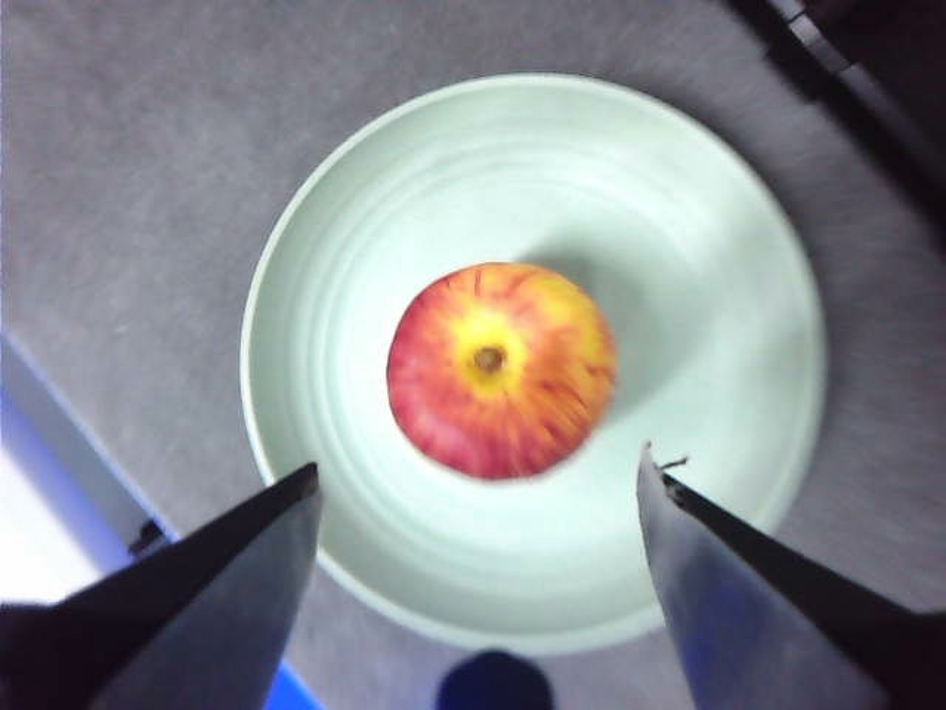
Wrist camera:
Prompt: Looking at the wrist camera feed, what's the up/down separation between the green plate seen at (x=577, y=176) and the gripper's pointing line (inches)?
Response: Up by 1.8 inches

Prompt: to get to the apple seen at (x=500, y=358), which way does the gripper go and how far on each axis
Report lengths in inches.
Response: Right by 0.2 inches, then up by 0.1 inches, then forward by 2.3 inches

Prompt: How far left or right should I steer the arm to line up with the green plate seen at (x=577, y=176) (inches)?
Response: Right by 1.3 inches

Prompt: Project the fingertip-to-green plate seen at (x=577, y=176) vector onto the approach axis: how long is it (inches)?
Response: Roughly 5.0 inches

